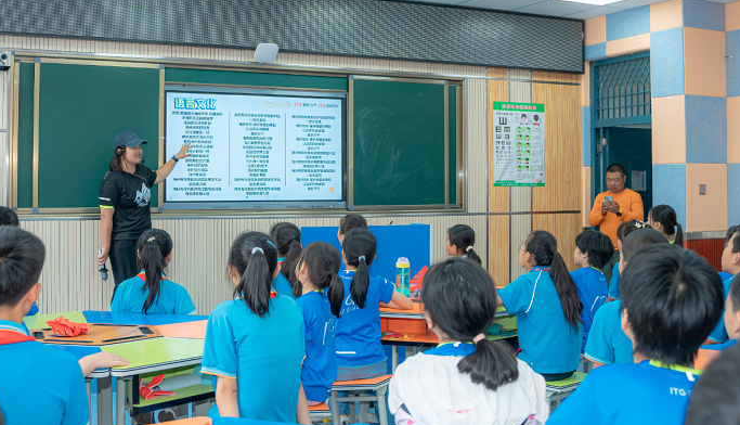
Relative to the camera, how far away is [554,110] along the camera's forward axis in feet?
24.4

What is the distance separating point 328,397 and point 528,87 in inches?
199

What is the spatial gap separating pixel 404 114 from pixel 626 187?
2875 millimetres

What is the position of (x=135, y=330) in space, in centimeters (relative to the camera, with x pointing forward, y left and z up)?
(315, 112, -56)

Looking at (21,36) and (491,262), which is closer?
(21,36)

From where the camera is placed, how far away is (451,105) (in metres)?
7.00

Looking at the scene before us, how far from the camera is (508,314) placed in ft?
13.1

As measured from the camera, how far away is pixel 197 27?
5805mm

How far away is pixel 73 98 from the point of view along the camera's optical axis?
18.1ft

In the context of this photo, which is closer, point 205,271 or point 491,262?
point 205,271

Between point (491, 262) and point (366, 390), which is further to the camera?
point (491, 262)

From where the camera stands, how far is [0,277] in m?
1.69

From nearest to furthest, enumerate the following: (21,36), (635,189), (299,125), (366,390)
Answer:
(366,390) < (21,36) < (299,125) < (635,189)

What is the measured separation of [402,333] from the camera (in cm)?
392

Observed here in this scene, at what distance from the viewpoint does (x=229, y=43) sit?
19.4ft

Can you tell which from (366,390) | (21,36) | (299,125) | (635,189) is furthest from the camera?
(635,189)

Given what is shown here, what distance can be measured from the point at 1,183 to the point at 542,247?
171 inches

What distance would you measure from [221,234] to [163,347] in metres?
3.22

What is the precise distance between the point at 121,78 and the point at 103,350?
11.7 feet

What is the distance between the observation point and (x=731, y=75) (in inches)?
263

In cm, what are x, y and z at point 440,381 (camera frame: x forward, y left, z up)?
(169, -18, -43)

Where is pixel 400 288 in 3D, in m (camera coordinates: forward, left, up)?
(4.39, -0.20, -0.51)

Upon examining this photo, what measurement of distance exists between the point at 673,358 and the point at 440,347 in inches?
23.2
